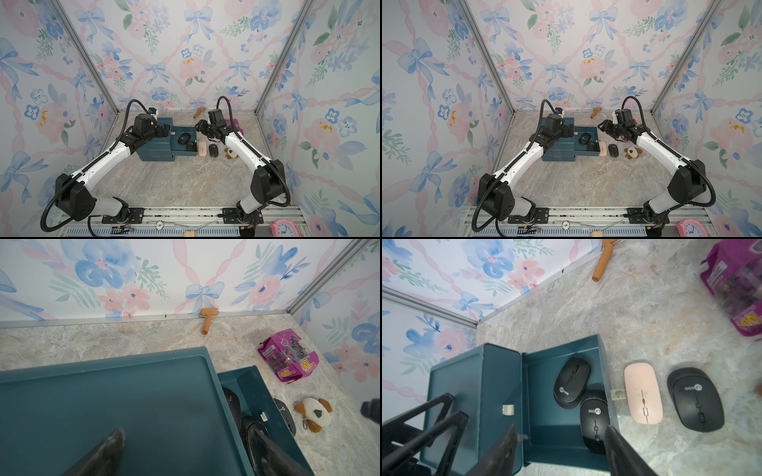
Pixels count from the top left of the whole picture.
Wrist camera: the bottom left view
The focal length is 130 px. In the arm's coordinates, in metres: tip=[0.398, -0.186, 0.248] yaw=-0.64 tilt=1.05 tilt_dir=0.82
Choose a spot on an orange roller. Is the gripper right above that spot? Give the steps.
Orange roller: at (207, 320)
Going straight down, the gripper lands at: (184, 436)
Gap right in the picture ≈ 0.111 m
Gap up in the picture ≈ 0.348 m
Picture right, in the arm's axes = (cos(yaw), sin(yaw)) = (cos(-0.64), sin(-0.64)) = (0.802, -0.597)
Picture up, in the arm's axes = (-sin(yaw), cos(yaw)) = (0.597, 0.802)
Move = gap right × picture right + gap up × picture up = 0.111 × (0.802, -0.597) + 0.348 × (0.597, 0.802) = (0.297, 0.213) m
New position = tip + move = (0.398, -0.186) + (0.297, 0.213) = (0.695, 0.027) m
Length of the move = √(0.297² + 0.213²) = 0.365 m
Lined up (within 0.02 m)? 0.365 ≥ 0.02, so no
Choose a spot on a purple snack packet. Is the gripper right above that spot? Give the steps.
Purple snack packet: at (288, 355)
Going straight down, the gripper lands at: (184, 436)
Gap right in the picture ≈ 0.344 m
Gap up in the picture ≈ 0.218 m
Picture right, in the arm's axes = (cos(yaw), sin(yaw)) = (cos(-0.64), sin(-0.64)) = (0.802, -0.597)
Picture up, in the arm's axes = (-sin(yaw), cos(yaw)) = (0.597, 0.802)
Move = gap right × picture right + gap up × picture up = 0.344 × (0.802, -0.597) + 0.218 × (0.597, 0.802) = (0.406, -0.031) m
New position = tip + move = (0.398, -0.186) + (0.406, -0.031) = (0.804, -0.217) m
Length of the move = √(0.406² + (-0.031)²) = 0.407 m
Lined up (within 0.02 m)? 0.407 ≥ 0.02, so no
